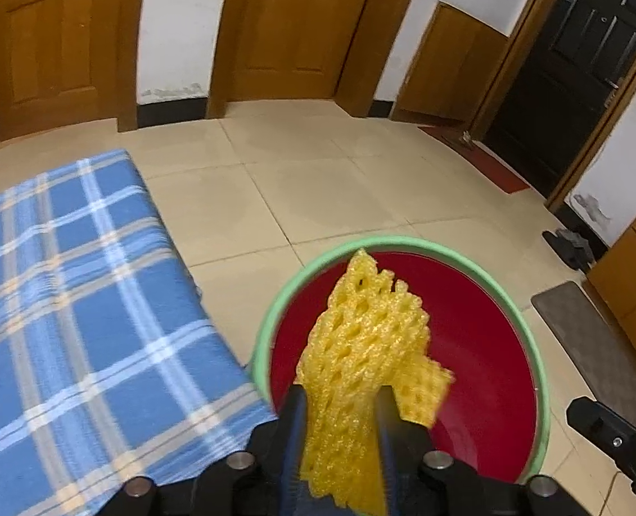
Along the viewing direction, how far away is the point at (572, 335)?
1079 mm.

Need depth of the grey mat at (592, 339) from the camera.
1094 mm.

Given the red bucket at (487, 351) and the blue plaid tablecloth at (70, 300), return the one closer to the camera.
The blue plaid tablecloth.

How far apart, point to point, are the red bucket at (487, 351) and the blue plaid tablecloth at (70, 300)?
356 mm.

